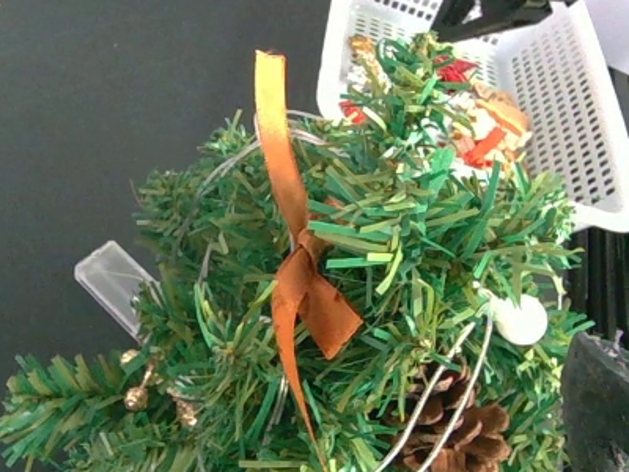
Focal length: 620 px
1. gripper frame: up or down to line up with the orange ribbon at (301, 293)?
down
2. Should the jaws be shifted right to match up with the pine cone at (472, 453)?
yes
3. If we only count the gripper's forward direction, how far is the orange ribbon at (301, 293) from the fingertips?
6.5 centimetres
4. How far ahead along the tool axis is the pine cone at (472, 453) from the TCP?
5.7 centimetres
